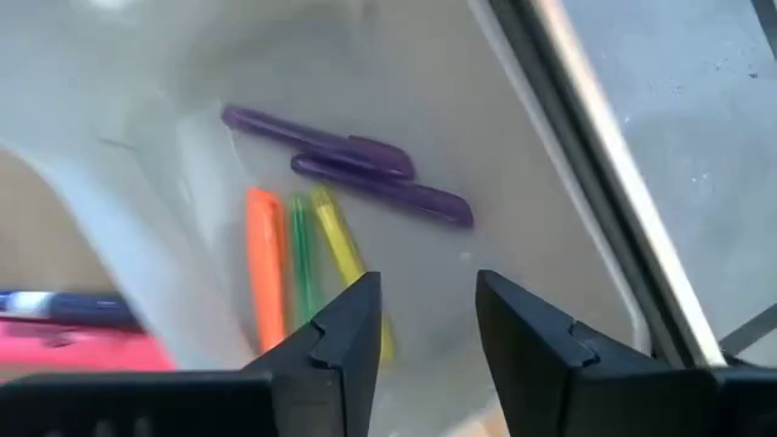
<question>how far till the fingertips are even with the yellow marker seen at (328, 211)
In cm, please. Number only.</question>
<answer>7</answer>
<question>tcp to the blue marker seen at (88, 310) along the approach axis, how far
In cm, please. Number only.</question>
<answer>5</answer>
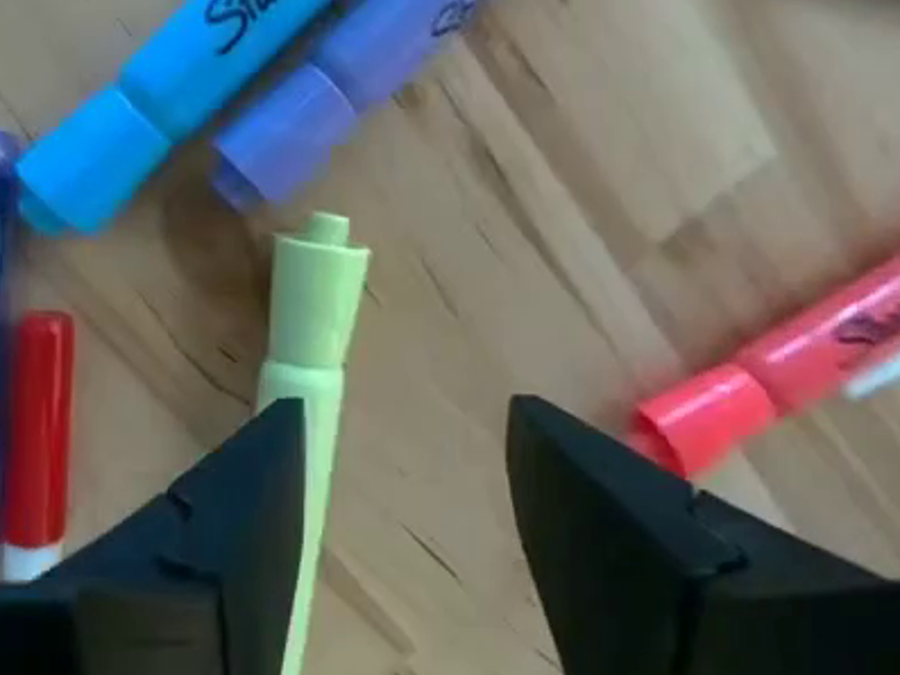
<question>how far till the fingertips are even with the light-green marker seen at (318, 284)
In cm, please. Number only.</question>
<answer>3</answer>
